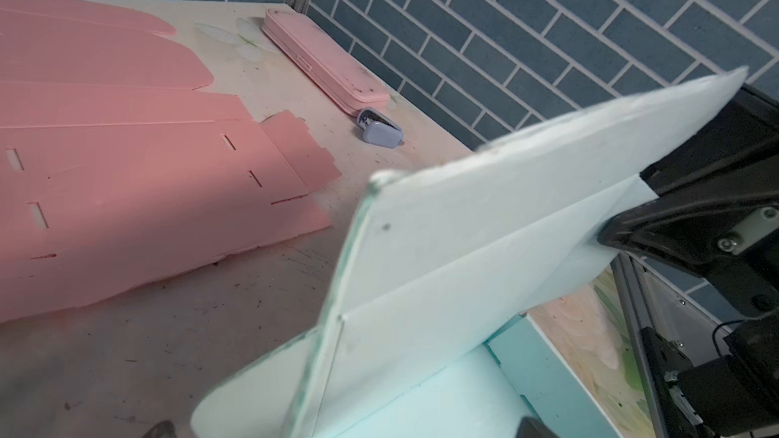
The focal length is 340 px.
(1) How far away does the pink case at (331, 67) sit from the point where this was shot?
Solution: It's 46.1 centimeters away.
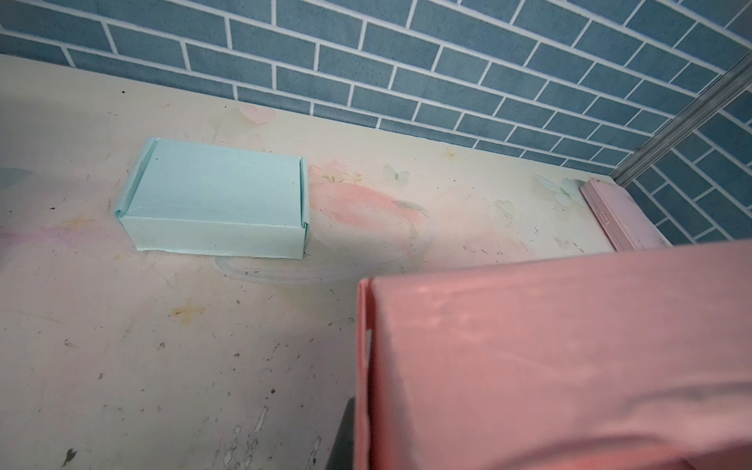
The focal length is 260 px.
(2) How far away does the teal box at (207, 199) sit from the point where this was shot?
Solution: It's 24.6 centimeters away.
